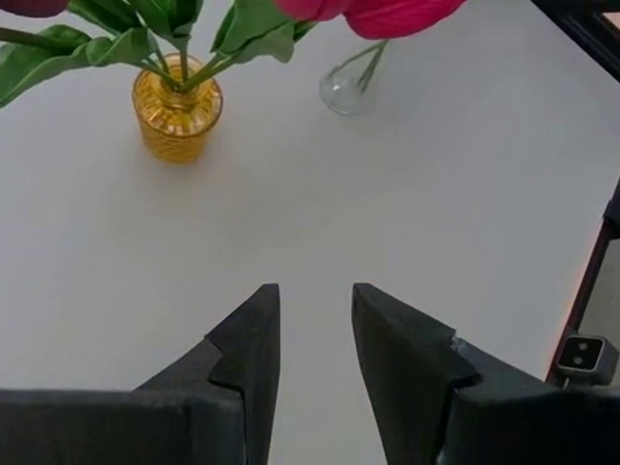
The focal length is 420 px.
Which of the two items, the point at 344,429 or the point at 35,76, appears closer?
the point at 35,76

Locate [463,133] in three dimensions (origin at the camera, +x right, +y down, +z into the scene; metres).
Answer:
(0.189, -0.123, 0.537)

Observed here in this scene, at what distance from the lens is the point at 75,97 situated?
0.379m

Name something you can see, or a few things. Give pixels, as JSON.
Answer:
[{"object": "clear vase", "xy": [349, 88]}]

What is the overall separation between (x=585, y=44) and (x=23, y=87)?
0.755 m

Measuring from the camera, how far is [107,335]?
344 millimetres

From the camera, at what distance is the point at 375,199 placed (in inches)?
18.54

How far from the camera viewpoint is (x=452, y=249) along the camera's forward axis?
49.4cm

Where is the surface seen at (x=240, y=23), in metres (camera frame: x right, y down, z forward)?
(-0.032, -0.096, 0.191)

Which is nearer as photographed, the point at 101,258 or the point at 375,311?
the point at 375,311

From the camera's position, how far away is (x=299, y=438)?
1.260 feet

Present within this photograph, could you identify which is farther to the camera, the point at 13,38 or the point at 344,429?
the point at 344,429

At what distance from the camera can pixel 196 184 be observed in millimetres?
403

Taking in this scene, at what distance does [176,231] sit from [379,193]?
22.5cm

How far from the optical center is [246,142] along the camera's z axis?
43.1 cm

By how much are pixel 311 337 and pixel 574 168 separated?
0.446 meters

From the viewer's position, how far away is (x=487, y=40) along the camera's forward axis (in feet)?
1.938

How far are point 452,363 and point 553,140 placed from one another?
62.7 centimetres
